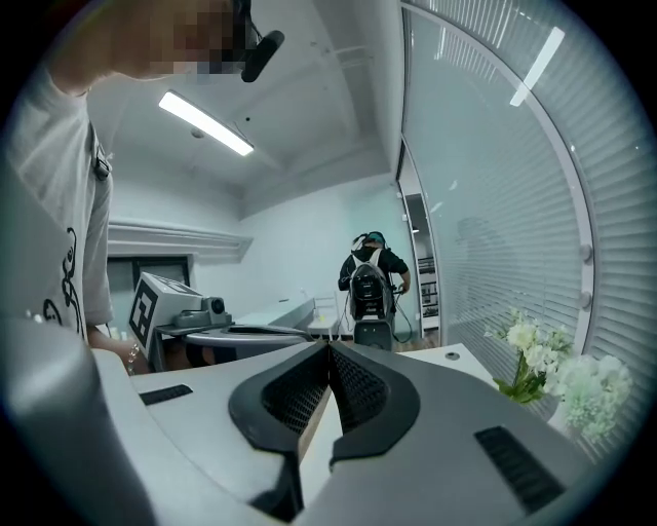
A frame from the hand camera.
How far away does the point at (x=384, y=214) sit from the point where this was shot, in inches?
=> Its depth is about 84.1 in.
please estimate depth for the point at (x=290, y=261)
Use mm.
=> About 2632 mm from the camera.
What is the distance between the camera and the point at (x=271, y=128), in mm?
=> Its depth is about 1879 mm.
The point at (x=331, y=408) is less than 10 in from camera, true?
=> no
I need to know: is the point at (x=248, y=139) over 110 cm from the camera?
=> yes
